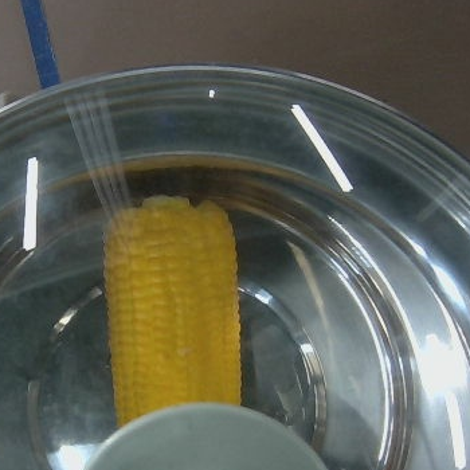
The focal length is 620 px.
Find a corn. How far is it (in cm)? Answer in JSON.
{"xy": [171, 263], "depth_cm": 22.1}
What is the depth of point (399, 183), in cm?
19.2
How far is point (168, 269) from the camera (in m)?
0.221
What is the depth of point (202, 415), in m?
0.153
